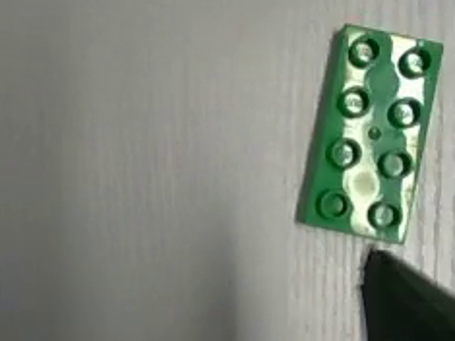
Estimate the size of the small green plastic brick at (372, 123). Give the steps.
True size: about 6.3 cm
Opposite edges: (350, 234), (390, 34)
Size in pixels = sqrt((390 - 350)^2 + (234 - 34)^2) = 204 px
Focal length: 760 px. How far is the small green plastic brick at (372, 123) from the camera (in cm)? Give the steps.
Distance = focal length * true size / size in pixels = 760 * 6.3 / 204 = 23.5 cm
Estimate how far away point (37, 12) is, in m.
0.24
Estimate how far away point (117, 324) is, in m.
0.24
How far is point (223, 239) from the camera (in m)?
0.24
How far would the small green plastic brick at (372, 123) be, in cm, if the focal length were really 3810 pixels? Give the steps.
Distance = focal length * true size / size in pixels = 3810 * 6.3 / 204 = 117.7 cm
